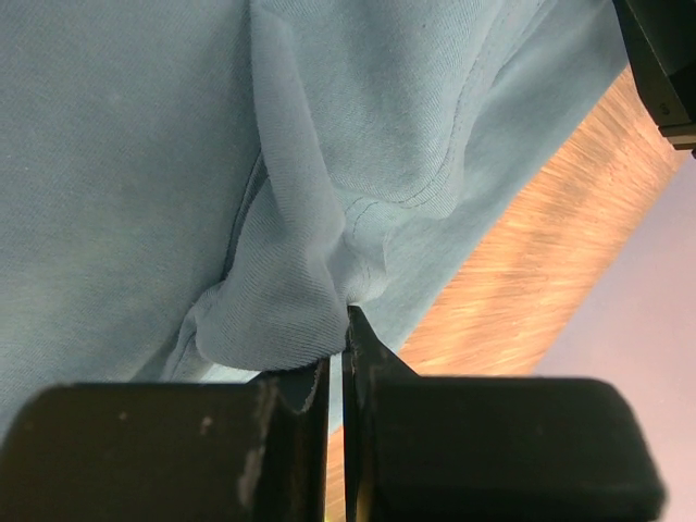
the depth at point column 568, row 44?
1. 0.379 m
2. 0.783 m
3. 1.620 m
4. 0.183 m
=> 4
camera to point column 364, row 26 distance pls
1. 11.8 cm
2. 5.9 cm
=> 1
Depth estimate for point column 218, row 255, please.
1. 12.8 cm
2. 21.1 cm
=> 1
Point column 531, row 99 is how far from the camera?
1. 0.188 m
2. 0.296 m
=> 1
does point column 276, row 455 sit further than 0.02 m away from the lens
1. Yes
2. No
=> 1
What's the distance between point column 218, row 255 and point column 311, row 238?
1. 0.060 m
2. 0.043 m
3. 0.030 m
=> 3
